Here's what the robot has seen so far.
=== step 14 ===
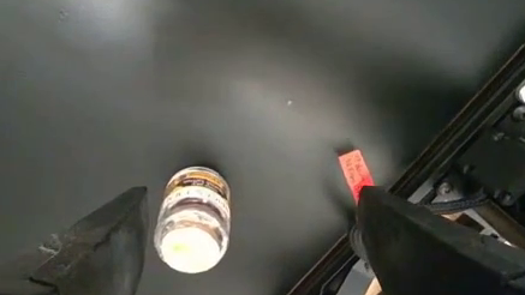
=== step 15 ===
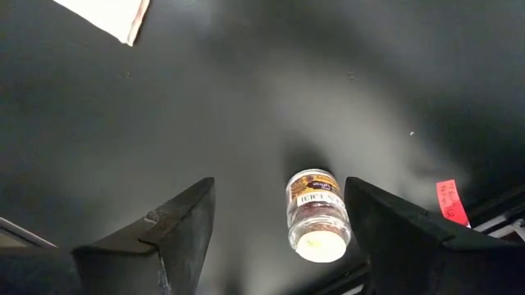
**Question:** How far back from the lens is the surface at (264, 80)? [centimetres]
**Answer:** Somewhere near 17.0 centimetres.

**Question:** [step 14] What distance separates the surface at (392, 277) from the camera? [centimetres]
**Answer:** 9.3 centimetres.

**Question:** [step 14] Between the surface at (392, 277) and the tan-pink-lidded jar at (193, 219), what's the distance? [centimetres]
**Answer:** approx 12.2 centimetres

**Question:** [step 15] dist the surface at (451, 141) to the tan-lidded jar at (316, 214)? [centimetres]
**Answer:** Around 10.8 centimetres.

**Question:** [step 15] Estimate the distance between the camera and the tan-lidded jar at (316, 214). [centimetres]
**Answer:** Somewhere near 16.3 centimetres.

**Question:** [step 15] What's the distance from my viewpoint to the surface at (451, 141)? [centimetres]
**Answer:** 18.1 centimetres.

